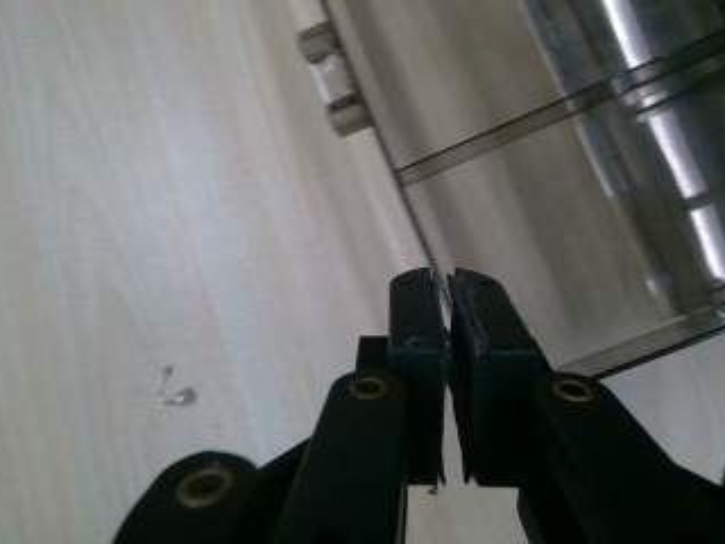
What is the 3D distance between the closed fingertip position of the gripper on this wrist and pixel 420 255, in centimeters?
7.5

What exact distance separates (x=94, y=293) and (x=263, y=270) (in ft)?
0.213

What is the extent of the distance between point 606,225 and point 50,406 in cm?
21.8

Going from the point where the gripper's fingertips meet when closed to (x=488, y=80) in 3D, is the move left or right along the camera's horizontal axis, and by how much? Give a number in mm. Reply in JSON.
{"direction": "right", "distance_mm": 34}

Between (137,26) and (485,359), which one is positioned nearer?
(485,359)

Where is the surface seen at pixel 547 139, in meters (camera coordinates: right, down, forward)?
(0.071, -0.051, 0.186)

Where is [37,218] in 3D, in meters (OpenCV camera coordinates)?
(-0.125, -0.020, 0.196)

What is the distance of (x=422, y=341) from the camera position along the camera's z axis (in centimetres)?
7.5

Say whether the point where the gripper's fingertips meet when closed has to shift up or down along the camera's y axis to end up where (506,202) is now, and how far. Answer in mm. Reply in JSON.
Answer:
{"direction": "up", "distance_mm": 33}

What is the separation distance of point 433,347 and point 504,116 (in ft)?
0.468

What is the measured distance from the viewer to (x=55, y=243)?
19.4cm

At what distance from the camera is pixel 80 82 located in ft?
0.660

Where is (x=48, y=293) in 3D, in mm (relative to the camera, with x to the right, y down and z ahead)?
(-118, 8, 192)

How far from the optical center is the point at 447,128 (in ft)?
0.621

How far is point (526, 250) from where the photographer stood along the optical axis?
0.598 feet

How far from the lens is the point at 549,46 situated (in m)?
0.190

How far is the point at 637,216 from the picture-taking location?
18.0 centimetres

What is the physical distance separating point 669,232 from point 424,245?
0.093m

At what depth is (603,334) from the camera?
177 mm

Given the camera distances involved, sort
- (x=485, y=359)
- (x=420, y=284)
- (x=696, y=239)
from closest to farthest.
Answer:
(x=485, y=359), (x=420, y=284), (x=696, y=239)

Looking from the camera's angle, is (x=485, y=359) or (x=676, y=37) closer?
(x=485, y=359)

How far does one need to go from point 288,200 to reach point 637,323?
5.47 inches

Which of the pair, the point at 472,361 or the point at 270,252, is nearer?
the point at 472,361

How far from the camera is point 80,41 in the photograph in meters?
0.203

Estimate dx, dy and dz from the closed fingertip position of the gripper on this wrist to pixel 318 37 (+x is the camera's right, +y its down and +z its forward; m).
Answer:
(-0.028, -0.076, 0.034)

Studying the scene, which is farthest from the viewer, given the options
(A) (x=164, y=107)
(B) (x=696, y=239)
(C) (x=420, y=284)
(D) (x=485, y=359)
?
(A) (x=164, y=107)

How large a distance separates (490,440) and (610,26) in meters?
0.186
